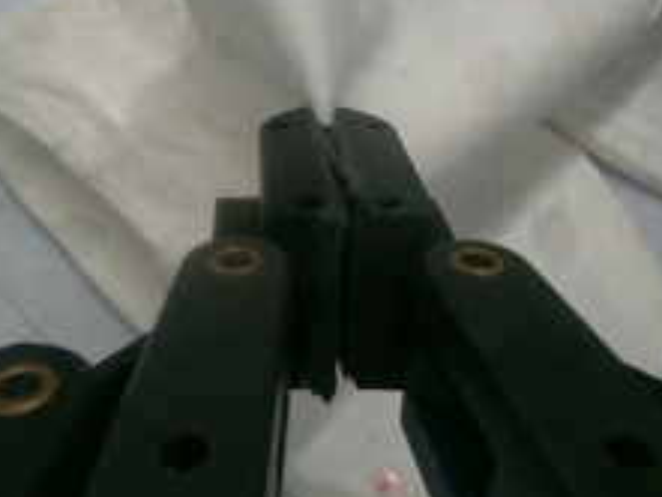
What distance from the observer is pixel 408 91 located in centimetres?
14.4

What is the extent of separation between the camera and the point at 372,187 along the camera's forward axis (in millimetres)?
93

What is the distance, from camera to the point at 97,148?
0.564ft

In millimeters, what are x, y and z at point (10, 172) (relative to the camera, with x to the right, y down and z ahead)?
(-84, -20, 164)

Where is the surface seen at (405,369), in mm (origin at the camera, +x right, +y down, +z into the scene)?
(10, 17, 91)

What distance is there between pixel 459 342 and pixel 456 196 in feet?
0.42

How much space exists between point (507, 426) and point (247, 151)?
0.13m

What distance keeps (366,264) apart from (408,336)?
11 millimetres

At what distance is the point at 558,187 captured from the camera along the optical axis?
0.667 ft

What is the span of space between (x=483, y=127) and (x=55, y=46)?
0.12 meters

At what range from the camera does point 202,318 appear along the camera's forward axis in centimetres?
7.0

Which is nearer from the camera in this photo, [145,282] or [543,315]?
[543,315]

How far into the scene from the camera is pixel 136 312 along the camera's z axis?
0.16 m

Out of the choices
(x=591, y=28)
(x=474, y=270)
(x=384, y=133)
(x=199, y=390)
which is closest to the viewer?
(x=199, y=390)

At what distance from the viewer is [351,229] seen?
0.295ft

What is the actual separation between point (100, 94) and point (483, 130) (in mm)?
105

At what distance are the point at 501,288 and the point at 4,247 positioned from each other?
0.429ft

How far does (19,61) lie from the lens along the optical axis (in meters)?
0.17

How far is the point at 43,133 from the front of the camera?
0.17 metres

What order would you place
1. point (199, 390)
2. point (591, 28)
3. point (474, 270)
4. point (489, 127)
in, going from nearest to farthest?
point (199, 390)
point (474, 270)
point (489, 127)
point (591, 28)

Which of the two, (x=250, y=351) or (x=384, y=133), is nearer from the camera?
(x=250, y=351)

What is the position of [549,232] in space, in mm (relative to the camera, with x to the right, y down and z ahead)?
(64, -5, 197)

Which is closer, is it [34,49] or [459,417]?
[459,417]
